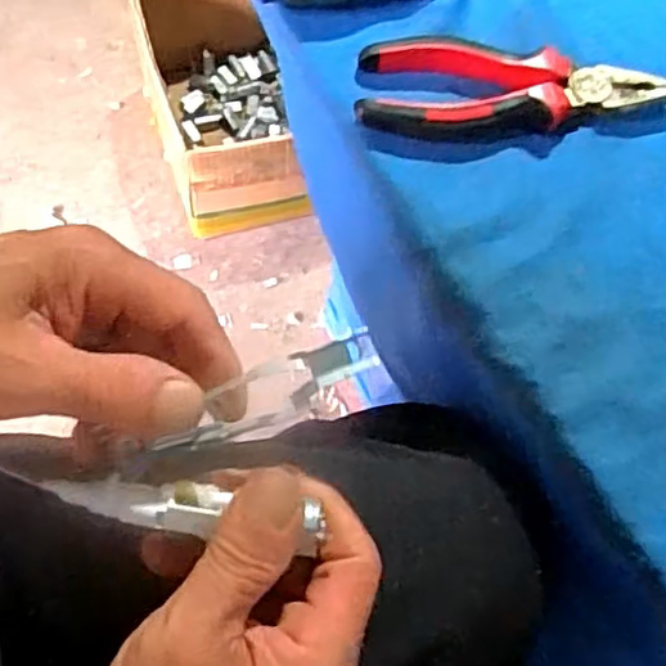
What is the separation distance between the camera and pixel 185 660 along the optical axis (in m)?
0.264

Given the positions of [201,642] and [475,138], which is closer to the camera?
[201,642]

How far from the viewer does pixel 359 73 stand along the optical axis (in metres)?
0.414

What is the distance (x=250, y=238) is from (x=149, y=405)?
824 mm

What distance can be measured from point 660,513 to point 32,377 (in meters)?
0.249

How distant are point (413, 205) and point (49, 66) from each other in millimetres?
968

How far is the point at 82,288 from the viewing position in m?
0.284

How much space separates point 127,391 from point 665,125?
0.308 metres

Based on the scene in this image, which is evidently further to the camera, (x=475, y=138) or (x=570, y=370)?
(x=475, y=138)

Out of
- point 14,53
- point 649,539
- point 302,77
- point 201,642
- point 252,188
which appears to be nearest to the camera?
point 201,642

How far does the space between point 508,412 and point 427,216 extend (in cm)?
10.0

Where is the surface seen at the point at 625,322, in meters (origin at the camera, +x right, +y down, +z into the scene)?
(0.132, -0.005, 0.376)

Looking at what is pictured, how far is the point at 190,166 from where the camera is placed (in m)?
0.919

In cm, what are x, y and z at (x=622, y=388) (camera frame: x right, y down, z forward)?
(12.5, 2.4, 36.2)

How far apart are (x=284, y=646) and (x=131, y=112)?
100.8cm

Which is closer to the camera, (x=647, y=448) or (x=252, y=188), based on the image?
(x=647, y=448)

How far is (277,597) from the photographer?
1.010 feet

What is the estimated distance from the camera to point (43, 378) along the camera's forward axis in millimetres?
268

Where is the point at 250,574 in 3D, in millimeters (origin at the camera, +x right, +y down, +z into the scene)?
(-28, 79, 276)

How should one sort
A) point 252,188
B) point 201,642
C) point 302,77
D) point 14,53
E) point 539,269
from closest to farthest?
point 201,642 → point 539,269 → point 302,77 → point 252,188 → point 14,53

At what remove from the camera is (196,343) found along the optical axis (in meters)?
0.305

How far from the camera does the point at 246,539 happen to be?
0.912 ft

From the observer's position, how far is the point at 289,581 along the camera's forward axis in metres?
0.309
